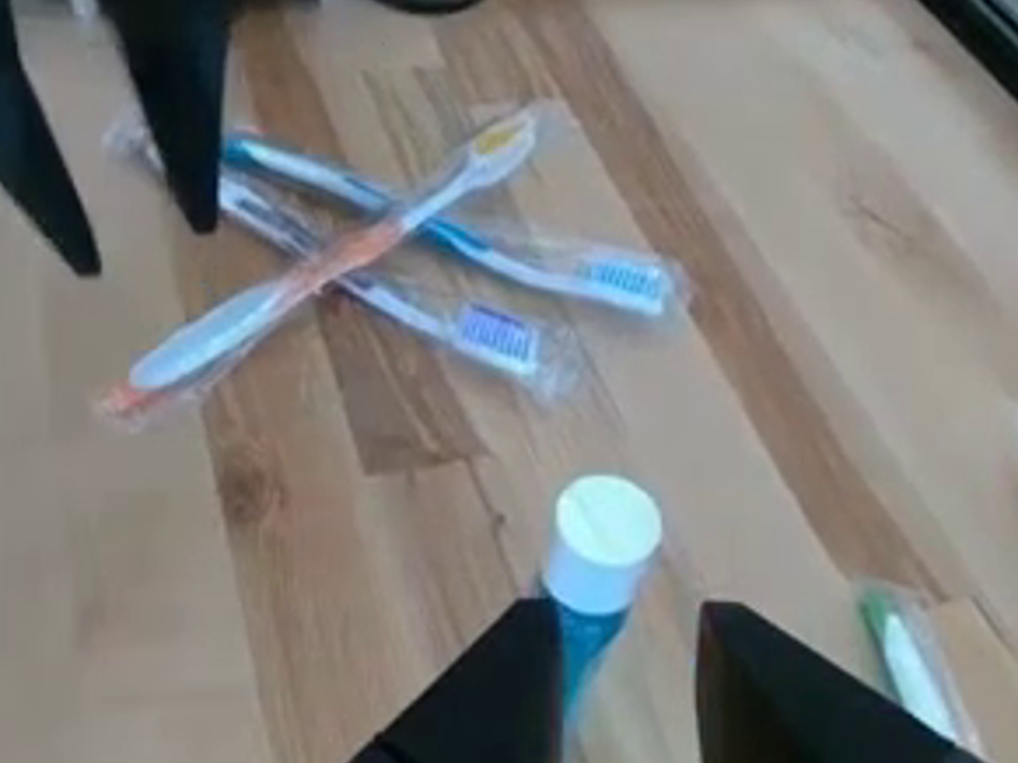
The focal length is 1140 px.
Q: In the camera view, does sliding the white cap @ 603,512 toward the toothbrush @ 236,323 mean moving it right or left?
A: left
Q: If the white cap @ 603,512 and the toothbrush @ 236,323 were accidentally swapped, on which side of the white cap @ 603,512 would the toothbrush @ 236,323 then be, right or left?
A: right
